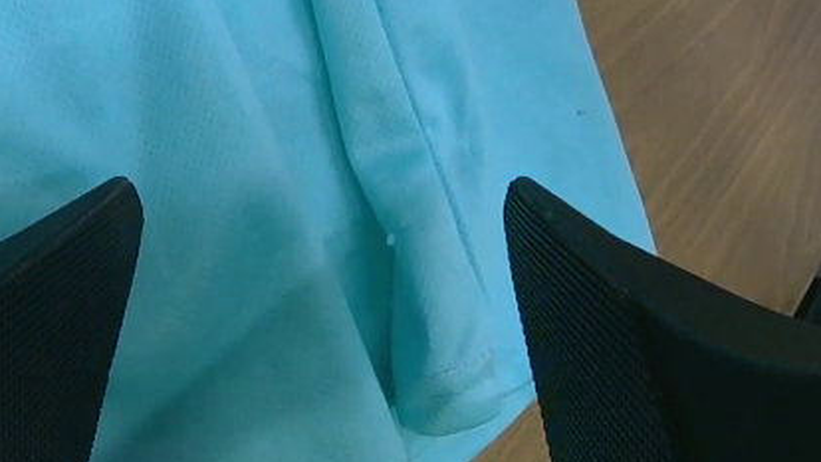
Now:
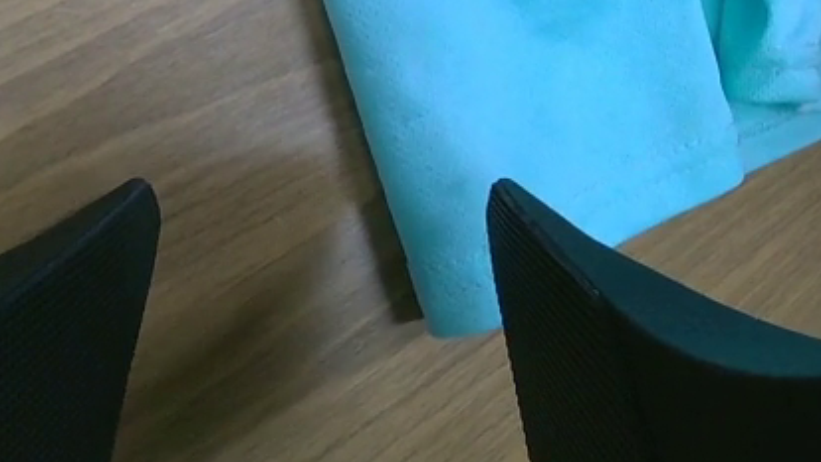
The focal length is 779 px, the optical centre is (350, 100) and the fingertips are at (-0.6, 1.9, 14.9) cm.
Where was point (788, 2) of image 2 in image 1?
[448, 316]
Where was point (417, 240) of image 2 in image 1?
out of view
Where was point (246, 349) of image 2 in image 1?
out of view
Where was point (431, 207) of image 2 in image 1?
out of view
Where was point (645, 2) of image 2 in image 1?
[280, 348]
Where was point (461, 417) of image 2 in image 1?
out of view
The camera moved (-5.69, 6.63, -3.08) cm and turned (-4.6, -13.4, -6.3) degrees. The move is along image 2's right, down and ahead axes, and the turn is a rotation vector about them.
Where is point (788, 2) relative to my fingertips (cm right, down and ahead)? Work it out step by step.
Match in image 1: (448, 316)
Lens distortion: small
Corrected for the turn = (448, 316) rotated by (4.6, 13.4, 6.3) degrees = (616, 280)
Parallax in y = 280 - 2 = 278 px
Pixels from centre = 280 - 100 = 180 px
Depth = (focal length * move down - pixels from centre * move ahead) / parallax = (779 * 6.63 - 180 * (-3.08)) / 278 = (5164.77 - (-554.4)) / 278 = 5719.17 / 278 = 20.6 cm
Right of the camera: about 11.8 cm
Down from the camera: about -2.6 cm
From the fingertips = (right, down, depth) - fingertips = (11.8, -2.6, 20.6) - (-0.6, 1.9, 14.9) = (12.4, -4.5, 5.7) cm
Between the fingers? no
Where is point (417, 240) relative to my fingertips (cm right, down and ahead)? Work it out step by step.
Match in image 1: out of view, so can't triangulate
Estimated depth: about 17.1 cm
Right of the camera = (x - centre x) * depth / focal length = (417 - 350) * 17.1 / 779 = 1.5 cm
Down from the camera = (y - centre y) * depth / focal length = (240 - 100) * 17.1 / 779 = 3.1 cm
From the fingertips = (right, down, depth) - fingertips = (1.5, 3.1, 17.1) - (-0.6, 1.9, 14.9) = (2.1, 1.2, 2.2) cm
Between the fingers? no
